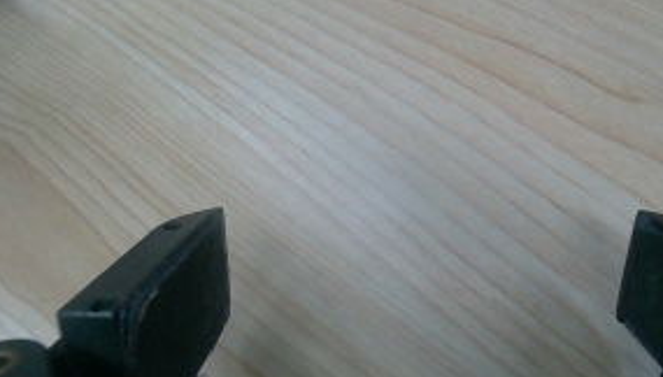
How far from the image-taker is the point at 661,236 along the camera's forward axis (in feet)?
0.25

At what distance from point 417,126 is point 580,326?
2.52 inches

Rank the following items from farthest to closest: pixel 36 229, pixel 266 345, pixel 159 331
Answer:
pixel 36 229, pixel 266 345, pixel 159 331

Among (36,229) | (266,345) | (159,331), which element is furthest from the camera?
(36,229)

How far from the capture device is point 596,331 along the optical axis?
101mm

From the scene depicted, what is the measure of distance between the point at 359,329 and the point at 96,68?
11.2 cm

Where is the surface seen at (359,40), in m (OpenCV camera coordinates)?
(0.009, -0.044, 0.154)

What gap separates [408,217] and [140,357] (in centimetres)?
7.3

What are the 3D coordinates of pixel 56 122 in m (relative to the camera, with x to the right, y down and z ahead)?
(-0.076, -0.018, 0.148)

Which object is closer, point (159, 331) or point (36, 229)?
point (159, 331)

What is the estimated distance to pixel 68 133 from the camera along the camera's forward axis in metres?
0.14

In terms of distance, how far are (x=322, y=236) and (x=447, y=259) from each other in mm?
30

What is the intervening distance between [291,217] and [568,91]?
84 mm

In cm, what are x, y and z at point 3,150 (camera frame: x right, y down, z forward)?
(-8.8, -1.0, 14.4)

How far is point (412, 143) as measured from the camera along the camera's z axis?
0.434 ft

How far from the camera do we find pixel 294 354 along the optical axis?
10.6 cm

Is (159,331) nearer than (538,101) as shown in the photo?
Yes

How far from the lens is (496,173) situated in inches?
4.91

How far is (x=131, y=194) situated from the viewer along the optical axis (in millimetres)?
132

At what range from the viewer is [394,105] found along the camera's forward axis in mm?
140

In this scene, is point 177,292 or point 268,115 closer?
point 177,292

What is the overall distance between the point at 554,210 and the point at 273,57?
91 mm

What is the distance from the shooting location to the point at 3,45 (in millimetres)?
167
